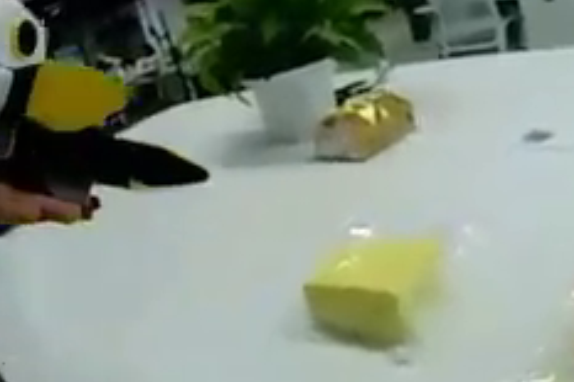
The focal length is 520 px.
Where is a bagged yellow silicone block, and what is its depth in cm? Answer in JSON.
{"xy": [370, 284], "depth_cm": 35.5}
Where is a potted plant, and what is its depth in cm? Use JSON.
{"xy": [272, 33], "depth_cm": 78.6}
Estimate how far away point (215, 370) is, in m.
0.376
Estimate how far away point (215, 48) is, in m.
0.871
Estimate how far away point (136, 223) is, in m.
0.771
